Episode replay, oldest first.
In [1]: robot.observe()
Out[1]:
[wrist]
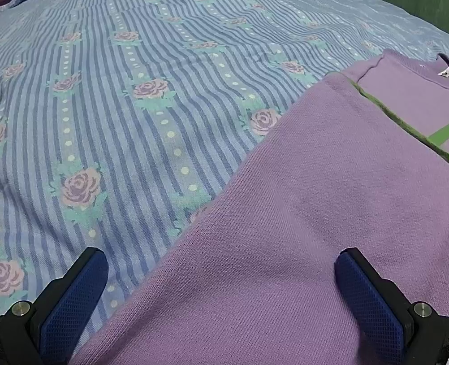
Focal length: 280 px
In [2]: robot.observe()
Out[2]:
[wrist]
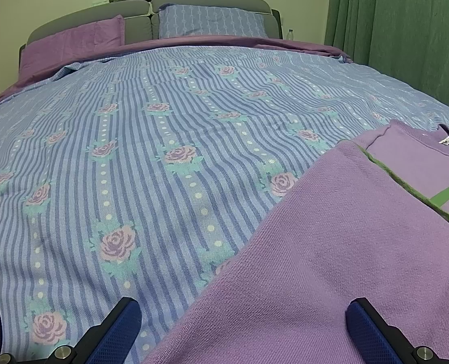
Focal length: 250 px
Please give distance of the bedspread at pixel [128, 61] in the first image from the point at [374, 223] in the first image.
about 280 mm
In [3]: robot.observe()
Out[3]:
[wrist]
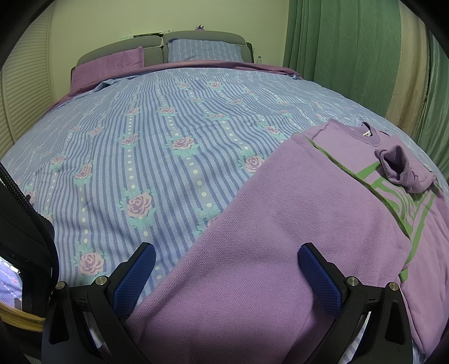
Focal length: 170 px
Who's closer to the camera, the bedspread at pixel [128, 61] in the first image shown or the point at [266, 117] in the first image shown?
the point at [266, 117] in the first image shown
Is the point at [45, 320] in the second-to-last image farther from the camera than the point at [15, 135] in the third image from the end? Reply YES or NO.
NO
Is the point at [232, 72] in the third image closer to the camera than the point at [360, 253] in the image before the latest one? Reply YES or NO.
NO
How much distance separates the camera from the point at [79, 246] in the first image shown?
about 144 mm
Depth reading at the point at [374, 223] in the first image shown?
about 145 mm
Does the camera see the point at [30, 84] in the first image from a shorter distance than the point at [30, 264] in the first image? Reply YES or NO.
NO
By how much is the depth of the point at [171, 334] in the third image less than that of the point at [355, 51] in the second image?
1985 mm
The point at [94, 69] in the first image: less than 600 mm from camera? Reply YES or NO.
YES
